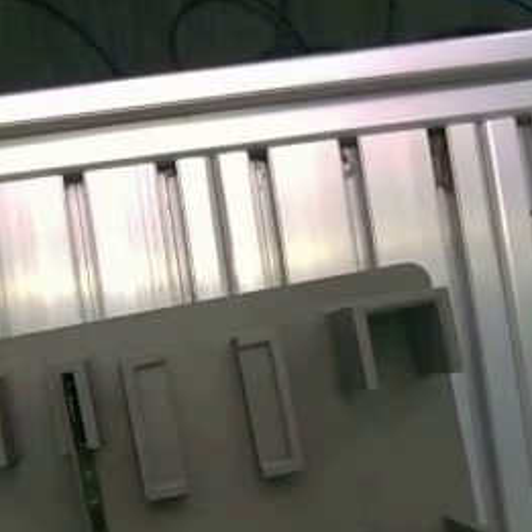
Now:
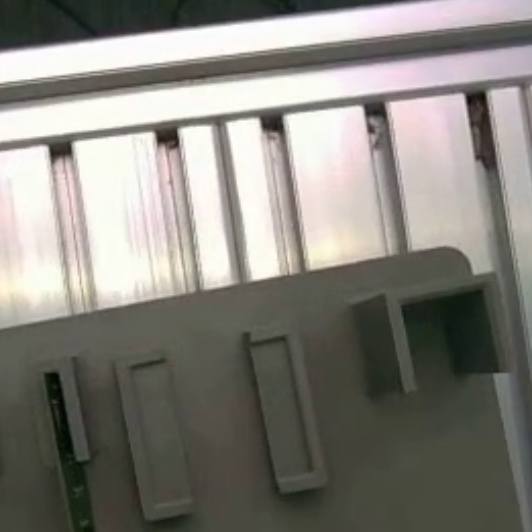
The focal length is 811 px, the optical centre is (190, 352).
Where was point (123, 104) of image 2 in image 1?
[127, 138]
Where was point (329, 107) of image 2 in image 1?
[308, 140]
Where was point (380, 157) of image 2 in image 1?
[352, 184]
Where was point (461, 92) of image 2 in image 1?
[423, 127]
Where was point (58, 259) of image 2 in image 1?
[71, 274]
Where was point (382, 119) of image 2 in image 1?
[354, 150]
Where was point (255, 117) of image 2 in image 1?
[243, 149]
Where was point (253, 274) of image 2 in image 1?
[241, 286]
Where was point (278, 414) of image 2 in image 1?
[262, 409]
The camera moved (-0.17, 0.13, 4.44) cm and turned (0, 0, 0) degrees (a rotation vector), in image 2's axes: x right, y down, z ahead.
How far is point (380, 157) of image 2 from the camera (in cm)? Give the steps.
In image 1: (352, 184)
Lens distortion: small
Corrected for the turn = (352, 184) rotated by (0, 0, 0) degrees = (352, 184)
Disparity in x = 352 - 380 = -28 px
Pixels from centre = 352 - 190 = 162 px
Depth = (focal length * move right - pixels from centre * move ahead) / disparity = (811 * (-0.17) - 162 * 4.44) / (-28) = (-137.87 - 719.28) / (-28) = -857.15 / (-28) = 30.6 cm
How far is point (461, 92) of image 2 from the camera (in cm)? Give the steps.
In image 1: (423, 127)
Lens distortion: small
Corrected for the turn = (423, 127) rotated by (0, 0, 0) degrees = (423, 127)
Disparity in x = 423 - 461 = -38 px
Pixels from centre = 423 - 190 = 233 px
Depth = (focal length * move right - pixels from centre * move ahead) / disparity = (811 * (-0.17) - 233 * 4.44) / (-38) = (-137.87 - 1034.52) / (-38) = -1172.39 / (-38) = 30.9 cm
